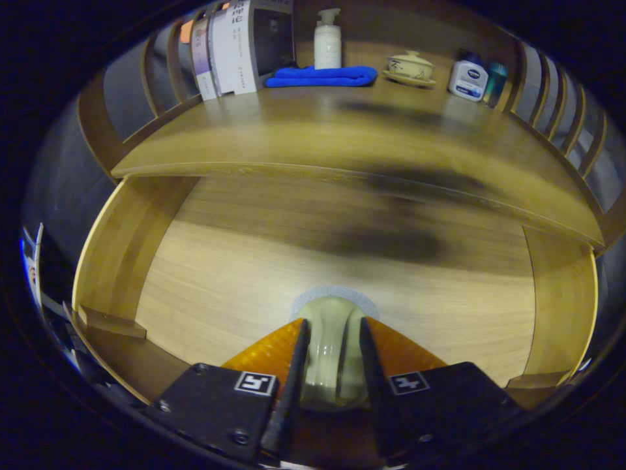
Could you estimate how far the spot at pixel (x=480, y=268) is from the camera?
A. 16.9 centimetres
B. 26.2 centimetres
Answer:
A
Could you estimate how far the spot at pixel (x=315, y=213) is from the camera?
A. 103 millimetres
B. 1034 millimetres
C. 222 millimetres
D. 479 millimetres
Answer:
C
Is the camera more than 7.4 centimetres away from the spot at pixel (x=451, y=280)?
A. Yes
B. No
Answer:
A
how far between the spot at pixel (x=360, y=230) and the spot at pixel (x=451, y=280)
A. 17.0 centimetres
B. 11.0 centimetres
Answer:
B
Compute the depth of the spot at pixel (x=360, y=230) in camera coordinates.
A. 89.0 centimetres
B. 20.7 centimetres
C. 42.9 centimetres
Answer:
B
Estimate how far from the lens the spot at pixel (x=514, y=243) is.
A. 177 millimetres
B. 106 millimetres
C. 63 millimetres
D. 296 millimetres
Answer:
A
